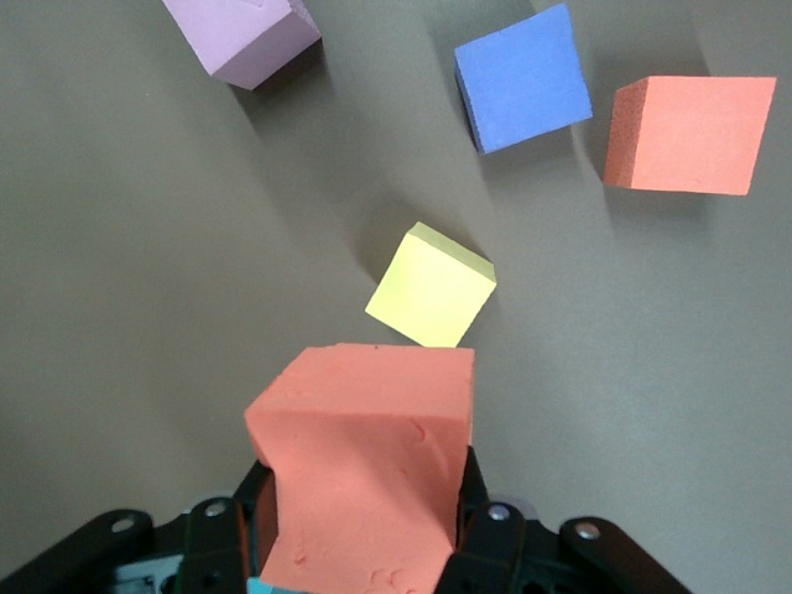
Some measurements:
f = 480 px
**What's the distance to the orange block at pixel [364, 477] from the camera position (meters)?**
The depth is 0.127 m.

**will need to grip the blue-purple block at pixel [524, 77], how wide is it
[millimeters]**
roughly 64 mm

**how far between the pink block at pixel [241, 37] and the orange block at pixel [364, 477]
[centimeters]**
25.9 cm or so.

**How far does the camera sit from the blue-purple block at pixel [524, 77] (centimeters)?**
26.1 cm from the camera.

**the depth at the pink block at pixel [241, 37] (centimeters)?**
Roughly 27.3 cm from the viewpoint.

